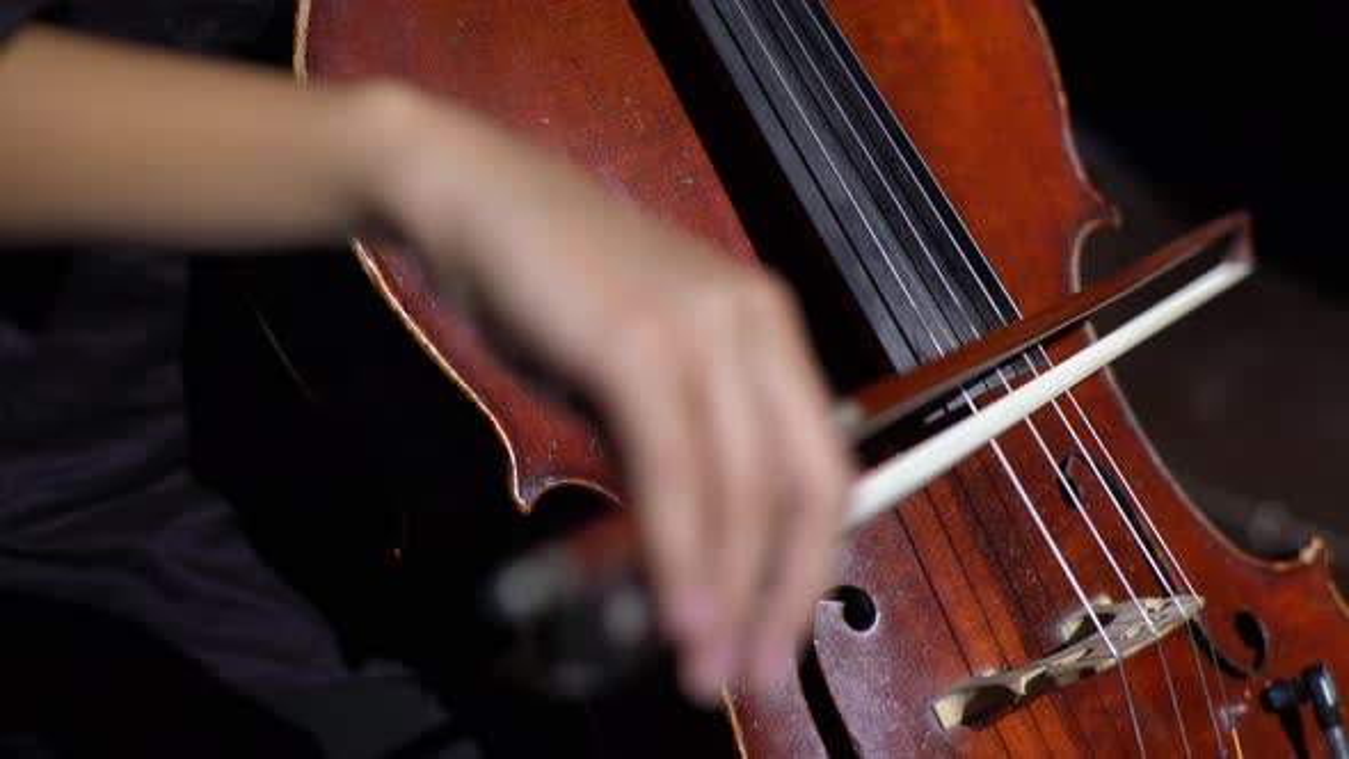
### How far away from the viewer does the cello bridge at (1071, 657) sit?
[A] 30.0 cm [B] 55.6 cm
[B]

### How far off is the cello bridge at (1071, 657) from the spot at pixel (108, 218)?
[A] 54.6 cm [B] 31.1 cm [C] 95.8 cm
[B]

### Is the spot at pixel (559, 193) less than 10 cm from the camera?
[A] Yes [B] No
[B]

